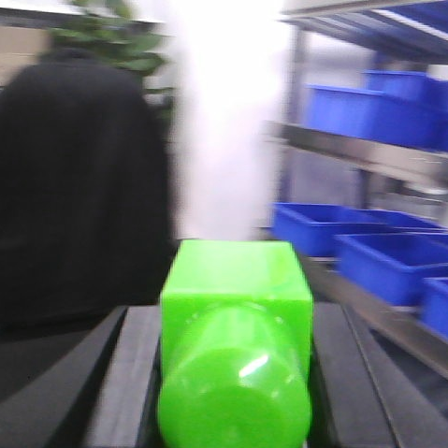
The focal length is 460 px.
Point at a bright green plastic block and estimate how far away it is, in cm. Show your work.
Position in the image: (237, 291)
Opposite edges: (160, 343), (312, 345)
Size in pixels = √((312 - 160)² + (345 - 343)²) = 152 px
Real size ≈ 3.0 cm
Distance = focal length × real size / size in pixels = 460 × 3.0 / 152 = 9.1 cm
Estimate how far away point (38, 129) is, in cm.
105.3
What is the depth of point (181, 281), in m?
0.094
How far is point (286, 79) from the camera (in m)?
2.405
